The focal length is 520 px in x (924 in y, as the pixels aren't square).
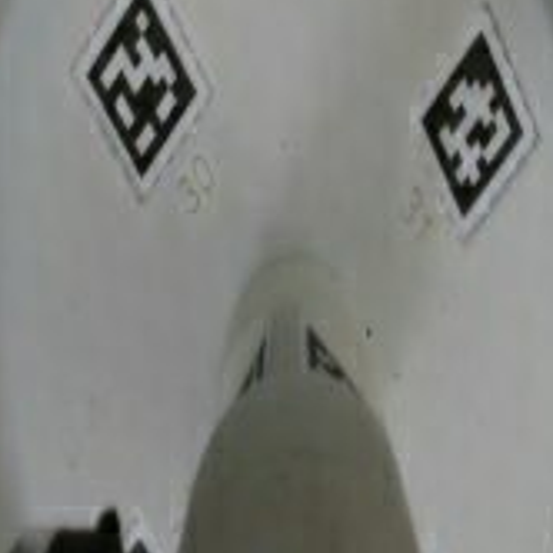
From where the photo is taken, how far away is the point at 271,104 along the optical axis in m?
0.141

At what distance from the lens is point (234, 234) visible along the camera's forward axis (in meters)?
0.146

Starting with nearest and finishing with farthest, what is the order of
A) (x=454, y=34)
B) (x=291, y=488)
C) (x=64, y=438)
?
(x=291, y=488) → (x=454, y=34) → (x=64, y=438)

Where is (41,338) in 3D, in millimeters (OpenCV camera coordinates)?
(-66, 10, 152)

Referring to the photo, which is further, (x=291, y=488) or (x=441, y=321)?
(x=441, y=321)

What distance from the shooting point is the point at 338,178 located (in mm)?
143

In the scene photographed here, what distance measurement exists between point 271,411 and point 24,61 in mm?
94

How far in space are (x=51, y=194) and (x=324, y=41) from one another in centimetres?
7.7

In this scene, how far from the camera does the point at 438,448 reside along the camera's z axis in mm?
153

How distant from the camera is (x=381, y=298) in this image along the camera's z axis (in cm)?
14.7

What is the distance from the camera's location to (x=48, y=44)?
0.458 feet

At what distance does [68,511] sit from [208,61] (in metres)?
0.086

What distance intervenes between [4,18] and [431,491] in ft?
0.448

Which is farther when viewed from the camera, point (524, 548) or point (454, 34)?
point (524, 548)

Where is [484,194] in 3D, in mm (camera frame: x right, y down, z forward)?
(57, -13, 142)

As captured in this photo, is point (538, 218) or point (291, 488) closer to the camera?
point (291, 488)

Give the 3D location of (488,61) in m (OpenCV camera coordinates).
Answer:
(0.056, -0.032, 0.137)

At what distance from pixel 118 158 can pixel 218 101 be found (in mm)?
28

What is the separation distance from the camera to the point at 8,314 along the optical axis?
0.497 ft

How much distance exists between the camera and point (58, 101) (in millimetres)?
142

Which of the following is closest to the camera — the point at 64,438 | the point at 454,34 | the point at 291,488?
the point at 291,488

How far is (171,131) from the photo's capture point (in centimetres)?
14.2

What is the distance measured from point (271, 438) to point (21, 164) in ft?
0.317
